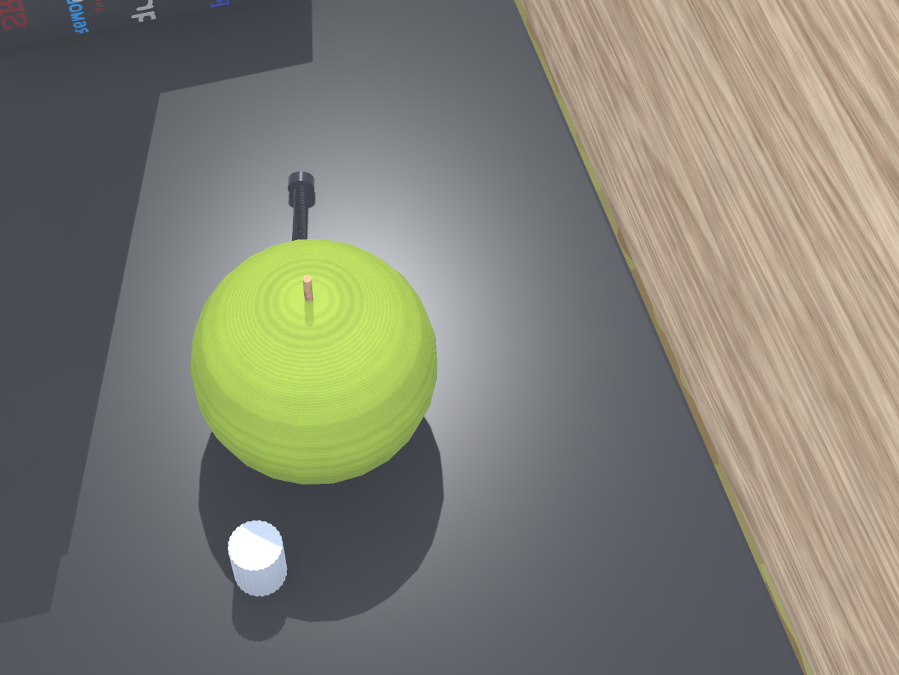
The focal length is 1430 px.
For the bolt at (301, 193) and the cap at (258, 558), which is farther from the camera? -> The bolt.
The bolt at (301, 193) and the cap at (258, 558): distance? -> 0.146 metres.
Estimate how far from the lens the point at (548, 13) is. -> 1.770 metres.
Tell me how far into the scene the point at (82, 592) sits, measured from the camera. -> 0.431 metres.
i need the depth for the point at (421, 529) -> 0.445 metres.
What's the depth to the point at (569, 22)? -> 1.692 metres.
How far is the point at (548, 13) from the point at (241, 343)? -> 1.434 metres.
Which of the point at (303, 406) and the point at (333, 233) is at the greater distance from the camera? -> The point at (333, 233).
